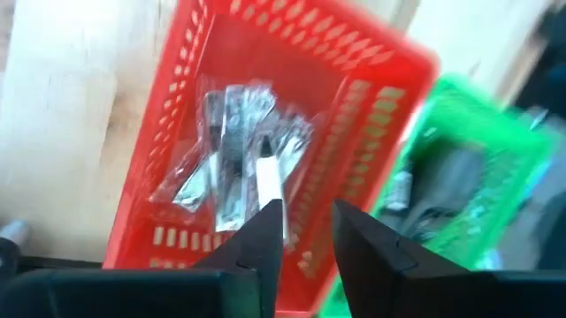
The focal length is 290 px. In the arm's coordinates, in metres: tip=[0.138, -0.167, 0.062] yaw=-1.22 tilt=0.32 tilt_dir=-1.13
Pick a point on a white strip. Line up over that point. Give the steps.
White strip: at (265, 181)
Spot straight below the gripper: (269, 163)
Error right in the image ≈ -0.003 m
Error up in the image ≈ -0.011 m
Image right, in the arm's axes = (cos(yaw), sin(yaw)) = (cos(-1.22), sin(-1.22)) = (0.344, -0.939)
Image up, in the arm's axes = (-sin(yaw), cos(yaw)) = (0.939, 0.344)
Move = error right × image right + error up × image up = -0.003 × (0.344, -0.939) + (-0.011) × (0.939, 0.344) = (-0.011, -0.001) m
Goal = tip + move = (0.138, -0.167) + (-0.011, -0.001) = (0.127, -0.168) m
Distance to move = √((-0.011)² + (-0.001)²) = 0.011 m
Lined up already (within 0.02 m)? 0.011 < 0.02, so yes
